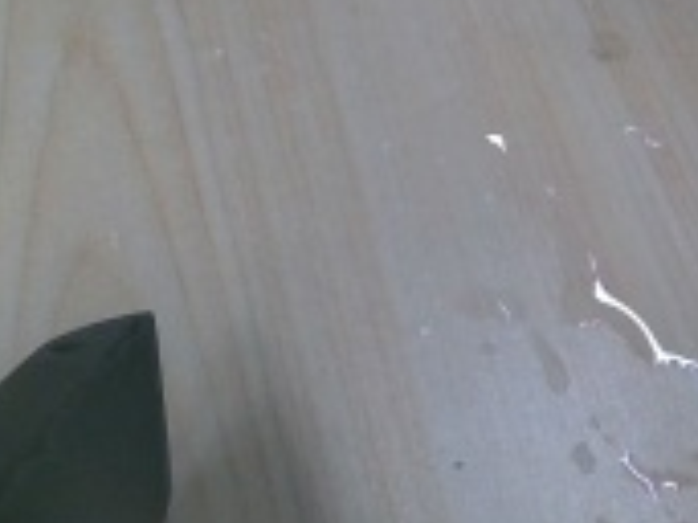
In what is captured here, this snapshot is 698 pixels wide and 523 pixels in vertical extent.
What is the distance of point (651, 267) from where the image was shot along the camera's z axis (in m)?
0.114

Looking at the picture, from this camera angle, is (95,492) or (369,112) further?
(369,112)

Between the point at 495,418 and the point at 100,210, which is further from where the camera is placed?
the point at 100,210

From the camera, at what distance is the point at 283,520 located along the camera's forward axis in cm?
10.0

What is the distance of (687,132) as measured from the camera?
0.412 feet

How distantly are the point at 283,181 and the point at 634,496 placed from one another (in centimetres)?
6.3

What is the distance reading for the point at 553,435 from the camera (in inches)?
4.05

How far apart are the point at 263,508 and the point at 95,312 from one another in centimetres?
3.5

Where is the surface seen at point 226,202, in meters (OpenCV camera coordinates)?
(-0.017, -0.008, 0.126)

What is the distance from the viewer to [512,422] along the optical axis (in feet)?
0.342

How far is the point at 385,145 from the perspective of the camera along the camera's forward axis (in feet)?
0.422

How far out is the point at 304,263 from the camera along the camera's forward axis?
11.9 cm

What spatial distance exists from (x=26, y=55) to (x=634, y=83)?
9.4 cm

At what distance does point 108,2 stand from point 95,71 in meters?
0.015

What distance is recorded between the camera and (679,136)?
0.411ft

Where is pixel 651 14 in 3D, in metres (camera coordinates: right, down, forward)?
(0.048, -0.039, 0.139)

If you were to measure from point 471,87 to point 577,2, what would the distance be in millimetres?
25

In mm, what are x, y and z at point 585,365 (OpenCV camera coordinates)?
(29, 13, 107)

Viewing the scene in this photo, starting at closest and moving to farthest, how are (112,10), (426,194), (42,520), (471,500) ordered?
(42,520) → (471,500) → (426,194) → (112,10)

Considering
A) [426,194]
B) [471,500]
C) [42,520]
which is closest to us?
[42,520]

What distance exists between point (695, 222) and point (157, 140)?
0.253ft

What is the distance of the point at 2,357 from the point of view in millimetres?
115

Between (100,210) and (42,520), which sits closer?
(42,520)
